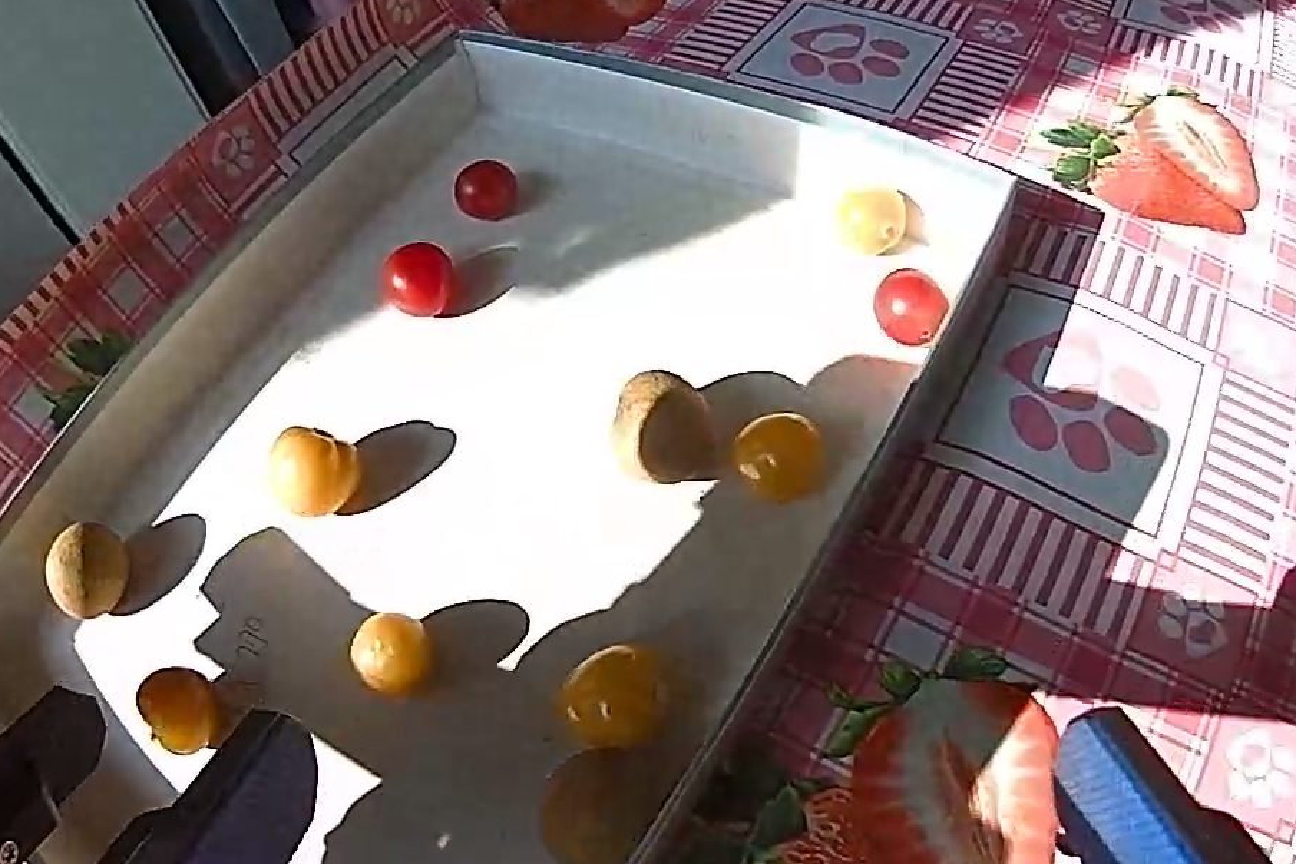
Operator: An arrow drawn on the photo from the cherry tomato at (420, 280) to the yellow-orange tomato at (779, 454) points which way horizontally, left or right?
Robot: Right.
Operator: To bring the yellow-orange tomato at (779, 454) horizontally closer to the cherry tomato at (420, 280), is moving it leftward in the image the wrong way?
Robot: No.
